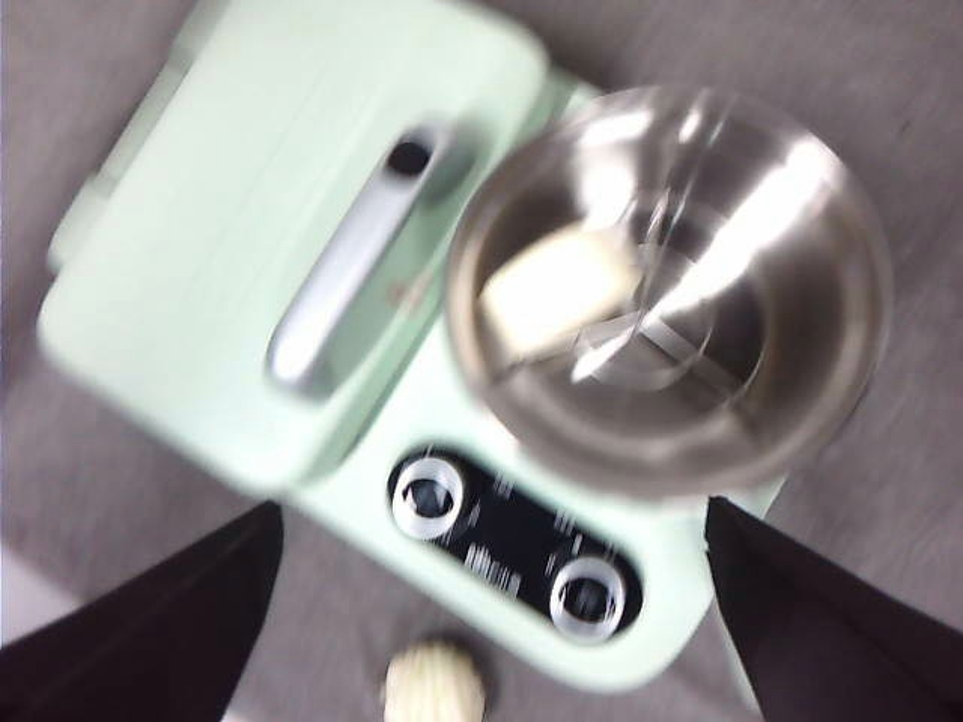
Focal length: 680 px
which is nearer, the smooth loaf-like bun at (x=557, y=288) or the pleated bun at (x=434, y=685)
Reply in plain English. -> Looks like the smooth loaf-like bun.
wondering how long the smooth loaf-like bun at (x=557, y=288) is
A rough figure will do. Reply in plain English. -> Best guess, 6 centimeters.
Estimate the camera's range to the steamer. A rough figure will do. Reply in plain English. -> I'd estimate 25 centimeters.
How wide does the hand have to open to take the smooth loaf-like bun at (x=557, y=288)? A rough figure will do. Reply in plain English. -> 4 centimeters or so.
